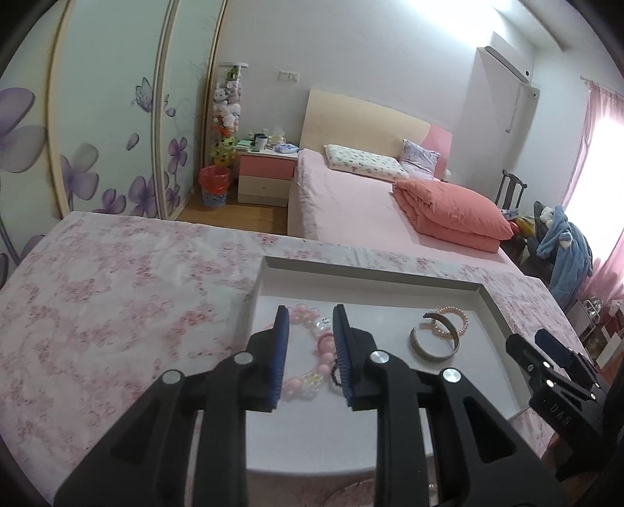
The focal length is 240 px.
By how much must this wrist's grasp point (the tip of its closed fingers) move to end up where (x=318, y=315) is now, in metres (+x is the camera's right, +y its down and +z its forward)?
(0.008, 0.027, 0.108)

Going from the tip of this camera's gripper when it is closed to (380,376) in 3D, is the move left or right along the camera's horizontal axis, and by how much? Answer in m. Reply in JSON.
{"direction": "right", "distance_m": 0.023}

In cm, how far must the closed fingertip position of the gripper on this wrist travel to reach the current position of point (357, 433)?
11.9

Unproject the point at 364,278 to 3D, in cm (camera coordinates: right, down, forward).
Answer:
(6.3, 2.8, 27.8)

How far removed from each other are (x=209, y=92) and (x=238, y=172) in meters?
0.790

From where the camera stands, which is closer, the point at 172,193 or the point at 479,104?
the point at 172,193

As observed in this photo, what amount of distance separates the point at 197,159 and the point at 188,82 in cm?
75.3

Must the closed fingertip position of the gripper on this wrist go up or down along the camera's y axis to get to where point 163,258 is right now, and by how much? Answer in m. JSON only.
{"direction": "up", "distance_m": 0.029}

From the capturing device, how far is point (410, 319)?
0.265m

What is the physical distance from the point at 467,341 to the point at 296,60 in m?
2.197

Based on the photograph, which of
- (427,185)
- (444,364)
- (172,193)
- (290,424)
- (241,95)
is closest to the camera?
(290,424)

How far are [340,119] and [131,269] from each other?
6.706 feet

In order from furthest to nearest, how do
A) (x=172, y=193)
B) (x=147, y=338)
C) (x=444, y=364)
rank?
(x=172, y=193), (x=444, y=364), (x=147, y=338)

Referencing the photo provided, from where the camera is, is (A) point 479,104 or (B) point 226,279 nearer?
(B) point 226,279

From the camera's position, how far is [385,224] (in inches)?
46.03

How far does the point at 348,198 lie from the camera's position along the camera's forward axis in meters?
1.322

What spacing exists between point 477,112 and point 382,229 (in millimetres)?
2140

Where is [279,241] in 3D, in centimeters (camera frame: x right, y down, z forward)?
(-4.5, -1.8, 34.3)

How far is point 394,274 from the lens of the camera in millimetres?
281

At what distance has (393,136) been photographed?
1.928 meters

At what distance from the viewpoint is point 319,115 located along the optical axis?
1.802 meters

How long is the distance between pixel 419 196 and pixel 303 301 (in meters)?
1.187

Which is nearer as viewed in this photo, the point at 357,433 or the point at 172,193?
the point at 357,433

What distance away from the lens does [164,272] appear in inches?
9.79

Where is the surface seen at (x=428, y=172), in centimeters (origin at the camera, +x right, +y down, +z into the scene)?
(110.7, -77.5, 198.1)

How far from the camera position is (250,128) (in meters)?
1.870

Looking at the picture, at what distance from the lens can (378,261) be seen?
35.4 centimetres
